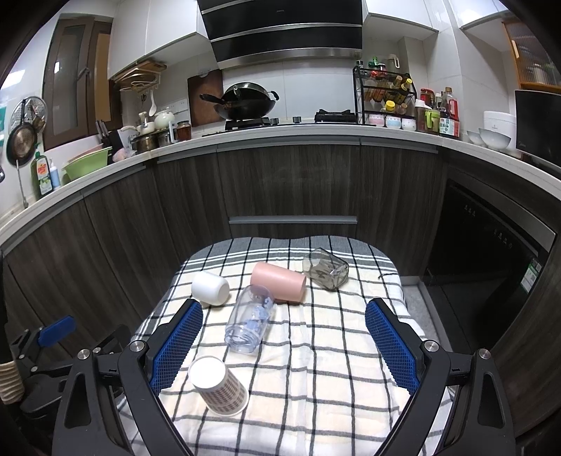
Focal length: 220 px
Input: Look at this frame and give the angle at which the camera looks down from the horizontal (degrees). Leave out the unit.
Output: 26
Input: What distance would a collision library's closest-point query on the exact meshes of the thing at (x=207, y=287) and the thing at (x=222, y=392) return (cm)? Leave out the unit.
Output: 18.3
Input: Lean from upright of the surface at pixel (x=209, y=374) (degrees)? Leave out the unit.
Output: 85
